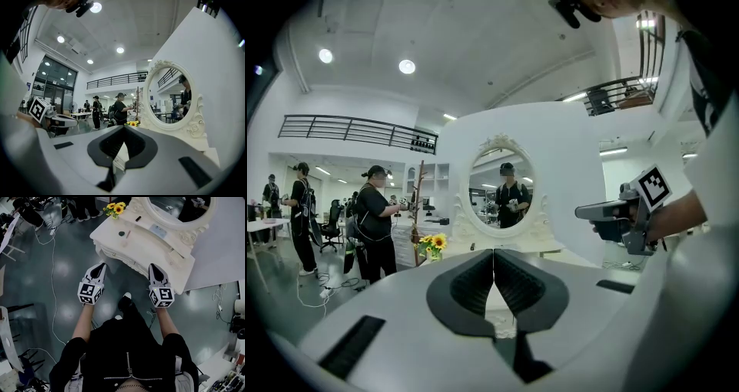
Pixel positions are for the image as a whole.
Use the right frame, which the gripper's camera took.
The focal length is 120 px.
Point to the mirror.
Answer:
(504,195)

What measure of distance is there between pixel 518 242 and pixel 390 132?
4.63m

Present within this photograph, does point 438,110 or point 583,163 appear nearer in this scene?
point 583,163

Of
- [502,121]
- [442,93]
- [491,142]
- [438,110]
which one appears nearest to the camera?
[491,142]

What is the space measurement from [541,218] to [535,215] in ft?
0.19

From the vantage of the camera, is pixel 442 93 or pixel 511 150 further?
pixel 442 93

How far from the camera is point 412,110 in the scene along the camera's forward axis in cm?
331.3

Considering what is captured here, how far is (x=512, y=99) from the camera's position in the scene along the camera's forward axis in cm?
421.4

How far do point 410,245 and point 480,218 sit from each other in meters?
1.64

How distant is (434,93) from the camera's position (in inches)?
131.17

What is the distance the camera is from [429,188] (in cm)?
213.4

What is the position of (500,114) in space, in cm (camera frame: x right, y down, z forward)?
(14.1, -119.2, 153.4)

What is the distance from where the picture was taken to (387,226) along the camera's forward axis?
0.90 m

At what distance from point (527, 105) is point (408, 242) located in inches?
104.57

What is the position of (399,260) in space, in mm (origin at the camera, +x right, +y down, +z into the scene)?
(-1697, 1219, 1618)

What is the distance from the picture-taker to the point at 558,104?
954 mm

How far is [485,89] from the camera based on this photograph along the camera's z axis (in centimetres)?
374.3

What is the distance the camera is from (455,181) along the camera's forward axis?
2.13m
